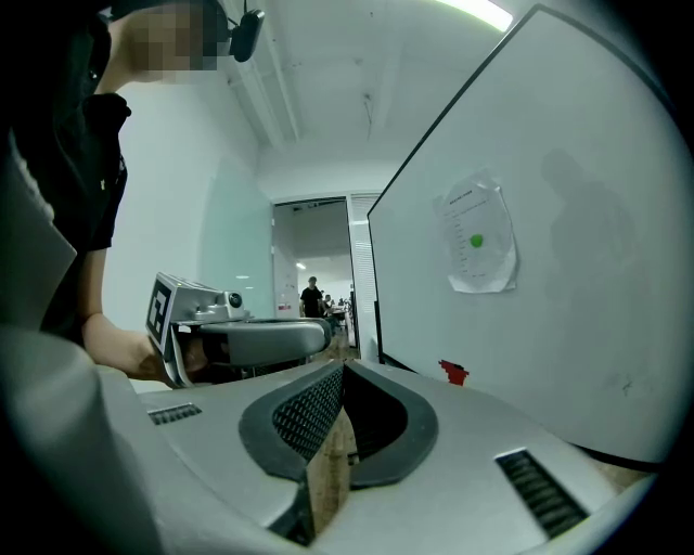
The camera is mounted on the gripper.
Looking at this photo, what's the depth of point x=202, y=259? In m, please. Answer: 0.9m.
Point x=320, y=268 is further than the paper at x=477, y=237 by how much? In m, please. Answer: 2.6m.
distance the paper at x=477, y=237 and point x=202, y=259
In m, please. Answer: 1.4m.
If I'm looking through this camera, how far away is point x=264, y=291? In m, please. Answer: 1.6m.
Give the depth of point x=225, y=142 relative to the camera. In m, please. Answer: 1.2m.
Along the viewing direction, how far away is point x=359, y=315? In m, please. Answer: 1.7m.
